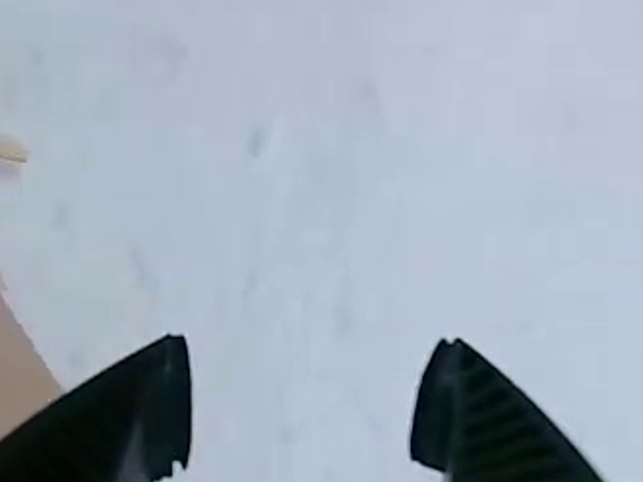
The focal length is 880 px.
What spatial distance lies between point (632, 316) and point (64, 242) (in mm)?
197

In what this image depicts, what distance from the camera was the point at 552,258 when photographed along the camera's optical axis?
12.40 inches

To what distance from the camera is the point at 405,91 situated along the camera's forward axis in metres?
0.30

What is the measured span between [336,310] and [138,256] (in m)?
0.07

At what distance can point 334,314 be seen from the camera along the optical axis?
0.30 metres

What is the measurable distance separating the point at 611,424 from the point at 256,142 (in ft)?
0.52

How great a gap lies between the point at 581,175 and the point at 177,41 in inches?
5.78

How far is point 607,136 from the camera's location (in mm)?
319

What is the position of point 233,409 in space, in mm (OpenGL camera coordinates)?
(-29, -56, -291)

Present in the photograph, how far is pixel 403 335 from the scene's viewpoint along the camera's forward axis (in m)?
0.30

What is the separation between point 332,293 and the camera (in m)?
0.30

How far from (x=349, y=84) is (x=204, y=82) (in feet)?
0.16

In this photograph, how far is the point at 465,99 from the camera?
12.18 inches

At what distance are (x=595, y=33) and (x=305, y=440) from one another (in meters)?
0.17

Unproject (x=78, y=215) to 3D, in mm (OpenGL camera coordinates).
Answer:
(-79, 8, -281)

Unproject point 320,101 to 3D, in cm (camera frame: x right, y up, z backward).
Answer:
(0.0, 4.7, -29.9)

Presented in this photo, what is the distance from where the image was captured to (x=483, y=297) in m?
0.31

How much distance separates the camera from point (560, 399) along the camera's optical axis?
1.033 feet
